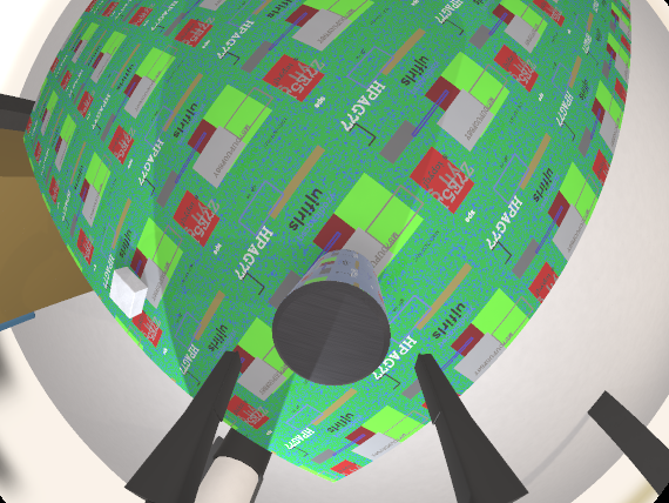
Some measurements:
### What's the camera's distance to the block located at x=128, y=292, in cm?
25.4cm

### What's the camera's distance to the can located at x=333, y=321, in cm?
12.9cm

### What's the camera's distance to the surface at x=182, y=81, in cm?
23.4cm

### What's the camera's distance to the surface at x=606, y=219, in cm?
73.6cm

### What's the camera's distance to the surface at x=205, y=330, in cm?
27.8cm

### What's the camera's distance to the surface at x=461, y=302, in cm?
24.3cm

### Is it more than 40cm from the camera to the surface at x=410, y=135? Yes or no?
no

